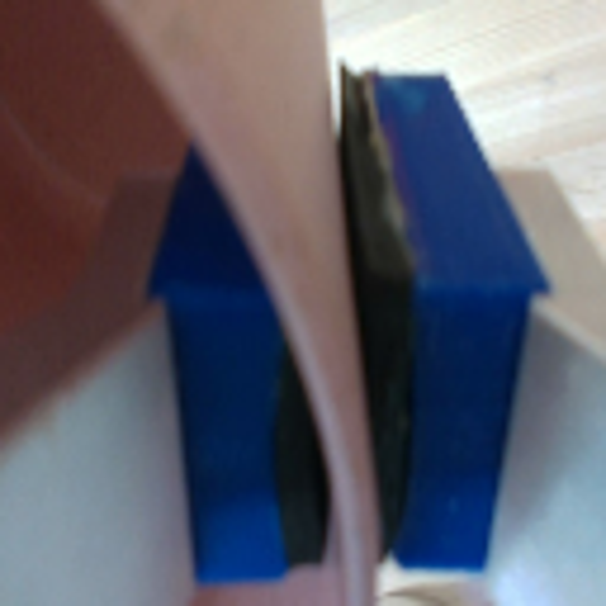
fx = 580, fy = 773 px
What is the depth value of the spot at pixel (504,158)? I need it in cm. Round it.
34
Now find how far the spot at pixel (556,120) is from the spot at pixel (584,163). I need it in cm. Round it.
3
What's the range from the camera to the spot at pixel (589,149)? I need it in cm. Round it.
34
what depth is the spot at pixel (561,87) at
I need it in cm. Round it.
33
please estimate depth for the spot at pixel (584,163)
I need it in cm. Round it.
34
